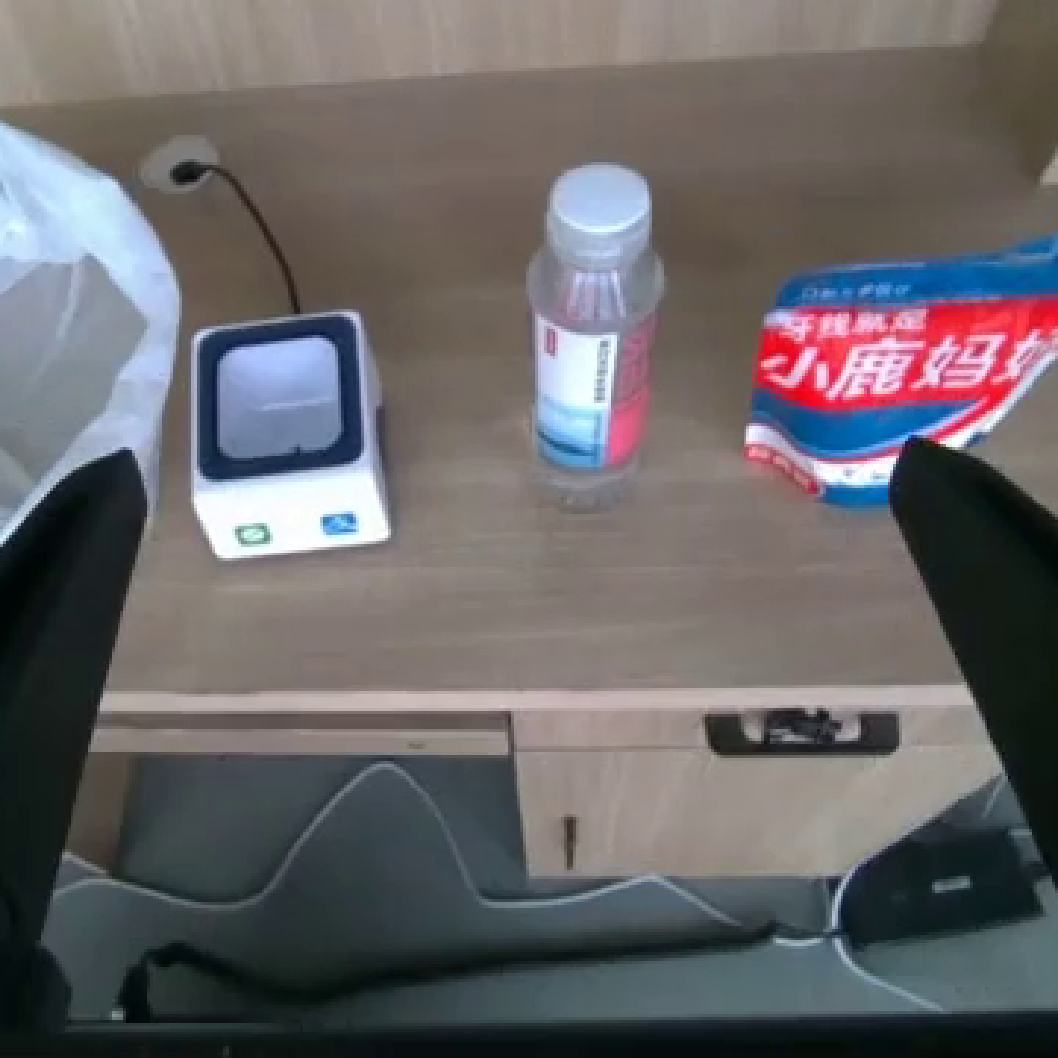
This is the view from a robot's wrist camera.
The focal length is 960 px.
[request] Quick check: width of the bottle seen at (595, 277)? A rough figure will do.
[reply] 5 cm
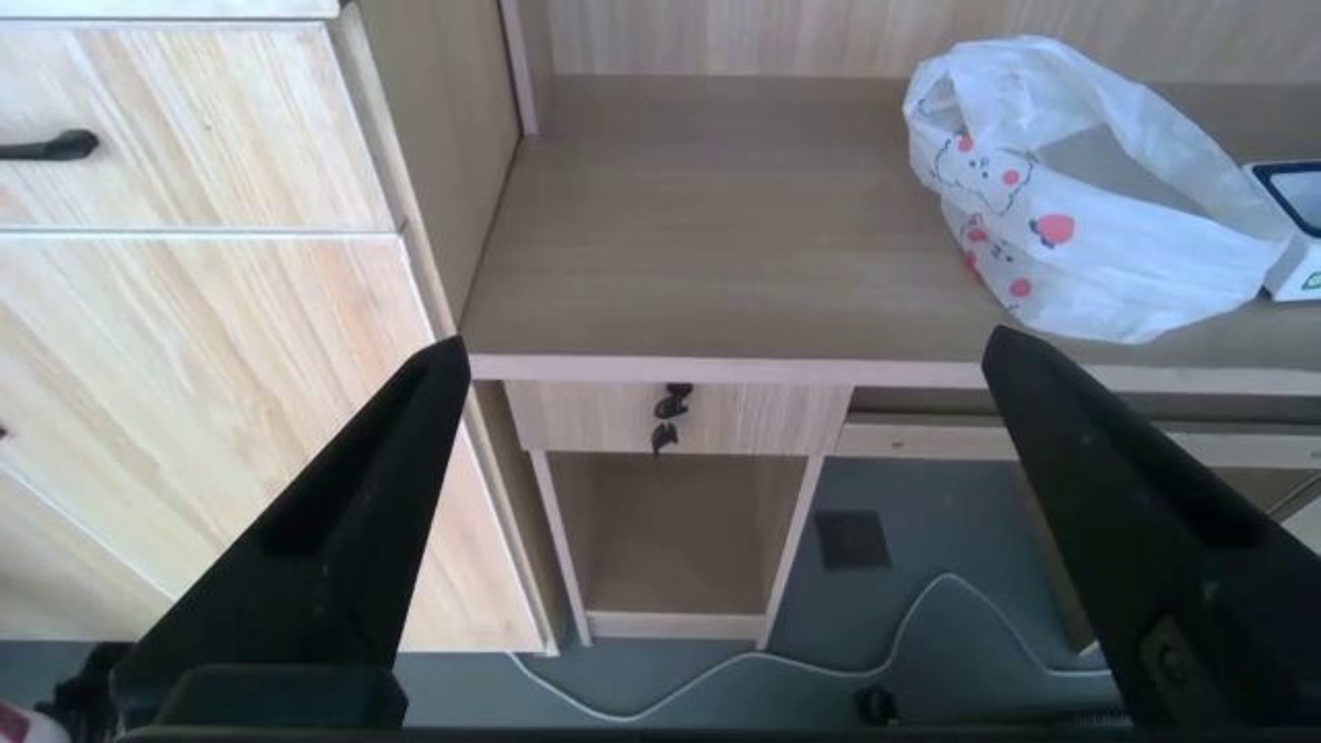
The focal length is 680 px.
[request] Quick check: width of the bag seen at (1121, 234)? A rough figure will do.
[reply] 32 cm
